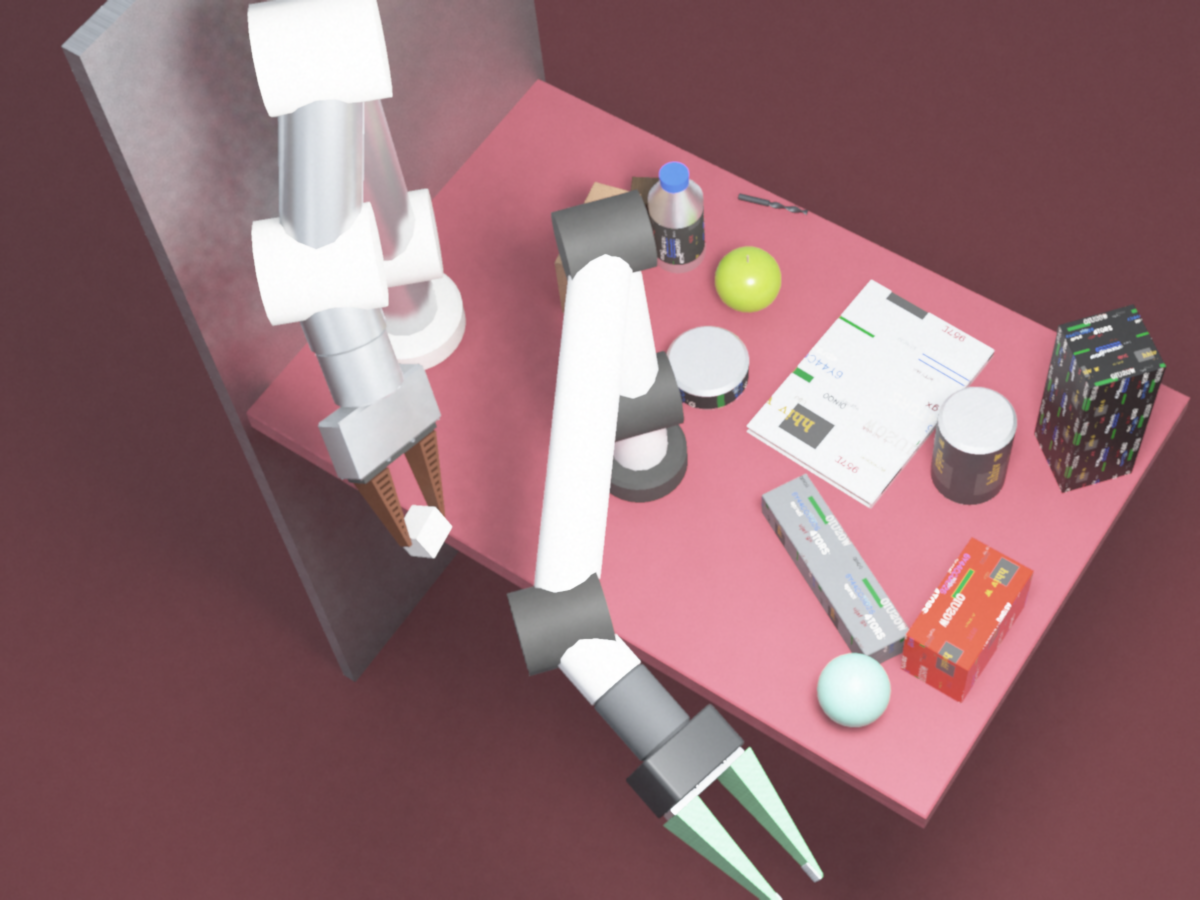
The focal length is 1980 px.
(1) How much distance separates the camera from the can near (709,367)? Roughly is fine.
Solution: around 2.0m
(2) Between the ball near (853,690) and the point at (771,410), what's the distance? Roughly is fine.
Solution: around 0.3m
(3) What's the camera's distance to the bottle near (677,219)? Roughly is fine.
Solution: around 2.0m
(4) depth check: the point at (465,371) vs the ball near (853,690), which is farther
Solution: the point at (465,371)
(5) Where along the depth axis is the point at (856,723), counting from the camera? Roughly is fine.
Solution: around 1.8m
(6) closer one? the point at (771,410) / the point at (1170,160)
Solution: the point at (771,410)
